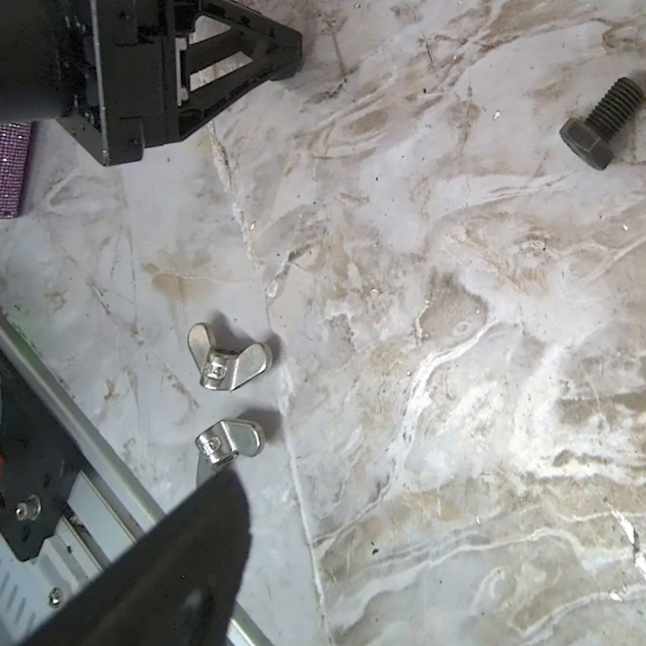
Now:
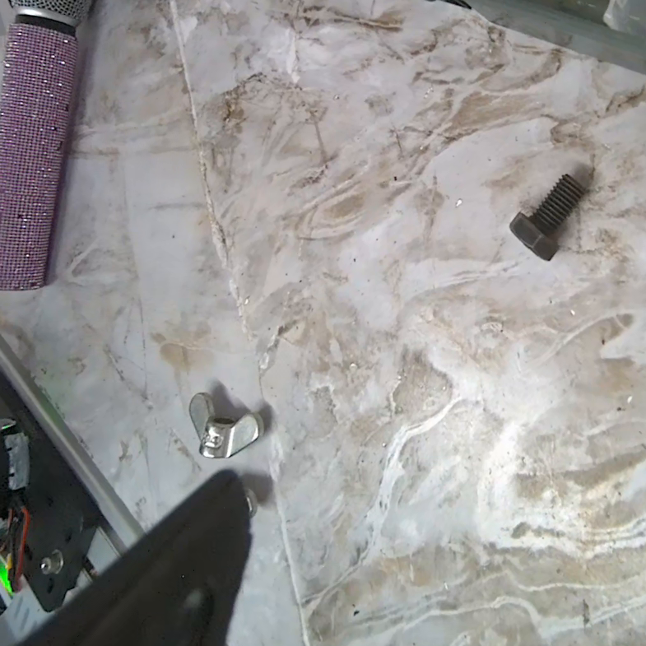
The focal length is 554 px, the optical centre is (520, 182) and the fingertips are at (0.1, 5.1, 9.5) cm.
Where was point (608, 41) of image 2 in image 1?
out of view
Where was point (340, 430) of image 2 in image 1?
[358, 360]
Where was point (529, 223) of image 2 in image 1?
[585, 126]
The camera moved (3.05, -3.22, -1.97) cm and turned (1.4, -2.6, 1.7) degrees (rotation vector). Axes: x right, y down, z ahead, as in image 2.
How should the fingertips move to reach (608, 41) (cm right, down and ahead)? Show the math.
In image 1: out of view, so can't triangulate
Depth ~ 20.0 cm
Right of the camera ~ 3.2 cm
Down from the camera ~ -4.7 cm
Offset = (right, down, depth) - fingertips = (3.2, -4.7, 20.0) - (0.1, 5.1, 9.5) = (3.1, -9.8, 10.5) cm
Would the fingertips close on that exact spot? no
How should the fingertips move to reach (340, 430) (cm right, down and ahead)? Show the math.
In image 1: (358, 360)
Lens distortion: small, but non-square pixels can throw off triangulation
Depth ~ 29.0 cm
Right of the camera ~ -9.4 cm
Down from the camera ~ 12.1 cm
Offset = (right, down, depth) - fingertips = (-9.4, 12.1, 29.0) - (0.1, 5.1, 9.5) = (-9.5, 7.0, 19.5) cm
Would the fingertips close on that exact spot? no
